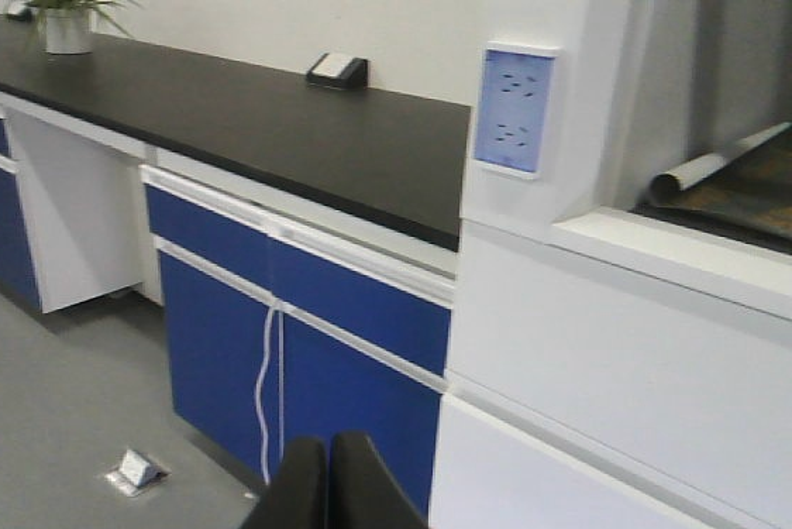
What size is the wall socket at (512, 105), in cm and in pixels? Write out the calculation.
Physical size ≈ 10.6 cm
Edge pixels: (504, 167), (521, 46)
Size in the image = √((521 − 504)² + (167 − 46)²) = 122 px
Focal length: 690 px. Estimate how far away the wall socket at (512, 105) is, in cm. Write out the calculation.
Depth = focal length × physical size / size in the image = 690 × 10.6 / 122 = 60.0 cm
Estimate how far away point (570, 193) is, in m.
0.642
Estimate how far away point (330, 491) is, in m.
0.097
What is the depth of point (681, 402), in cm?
62.5
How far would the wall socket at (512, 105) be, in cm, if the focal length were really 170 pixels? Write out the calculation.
Depth = focal length × physical size / size in the image = 170 × 10.6 / 122 = 14.8 cm
